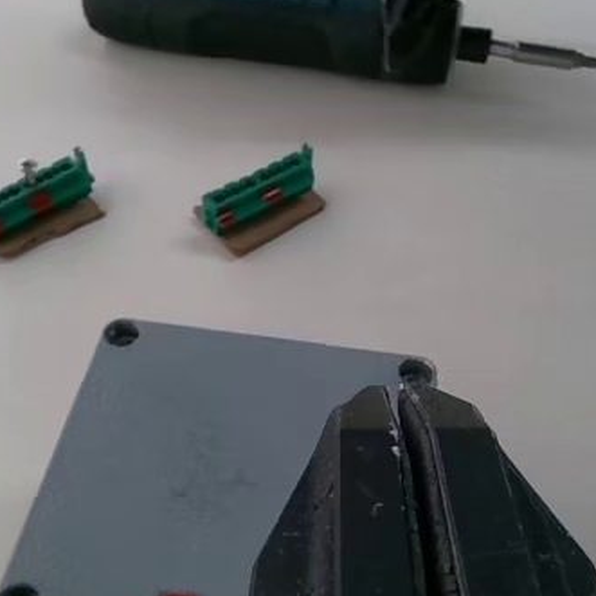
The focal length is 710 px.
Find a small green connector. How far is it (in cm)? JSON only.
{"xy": [240, 200], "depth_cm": 24.1}
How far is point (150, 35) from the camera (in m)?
0.306
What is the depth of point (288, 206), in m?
0.256
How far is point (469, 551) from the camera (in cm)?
6.2
